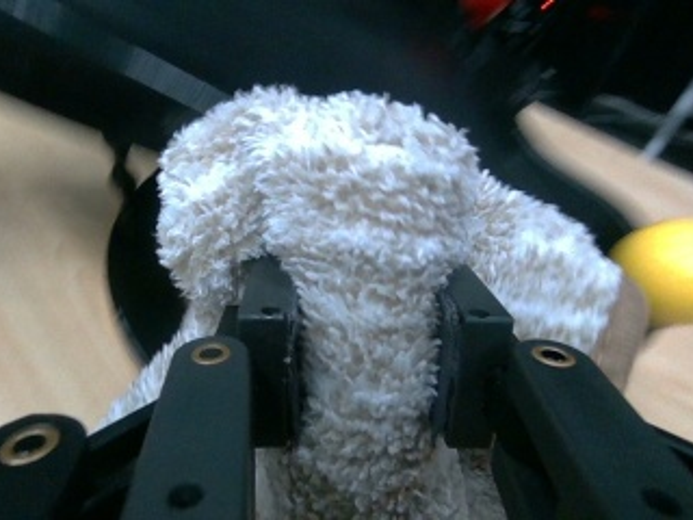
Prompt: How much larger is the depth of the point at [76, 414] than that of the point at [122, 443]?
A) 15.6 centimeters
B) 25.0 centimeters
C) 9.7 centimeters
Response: A

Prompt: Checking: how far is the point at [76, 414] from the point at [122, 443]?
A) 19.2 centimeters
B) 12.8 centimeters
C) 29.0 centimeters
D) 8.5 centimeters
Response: A

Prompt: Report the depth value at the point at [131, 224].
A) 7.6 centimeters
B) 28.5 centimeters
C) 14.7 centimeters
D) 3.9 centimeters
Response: B

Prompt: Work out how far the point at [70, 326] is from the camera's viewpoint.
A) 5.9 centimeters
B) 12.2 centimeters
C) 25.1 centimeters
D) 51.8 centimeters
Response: C

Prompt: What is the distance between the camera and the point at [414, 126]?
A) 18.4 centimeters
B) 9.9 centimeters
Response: B

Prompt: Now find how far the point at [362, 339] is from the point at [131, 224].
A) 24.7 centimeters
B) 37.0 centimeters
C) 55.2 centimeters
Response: A

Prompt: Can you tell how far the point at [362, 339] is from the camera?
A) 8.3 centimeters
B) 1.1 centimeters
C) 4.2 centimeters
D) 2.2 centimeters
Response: A

